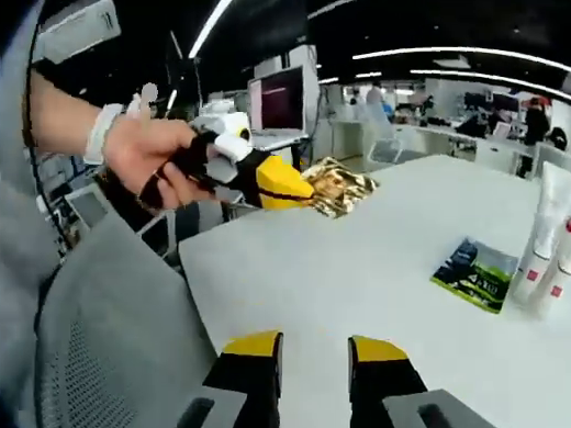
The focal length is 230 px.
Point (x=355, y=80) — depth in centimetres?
479.6 centimetres
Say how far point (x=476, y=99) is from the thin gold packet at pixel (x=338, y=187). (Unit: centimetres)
552.1 centimetres
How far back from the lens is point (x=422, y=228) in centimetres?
37.9 centimetres
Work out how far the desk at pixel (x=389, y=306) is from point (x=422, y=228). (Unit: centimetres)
20.9 centimetres
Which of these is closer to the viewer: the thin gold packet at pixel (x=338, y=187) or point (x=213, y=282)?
the thin gold packet at pixel (x=338, y=187)
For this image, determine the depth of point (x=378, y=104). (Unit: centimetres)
202.8 centimetres
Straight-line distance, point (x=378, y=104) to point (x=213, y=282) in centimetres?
232.6 centimetres
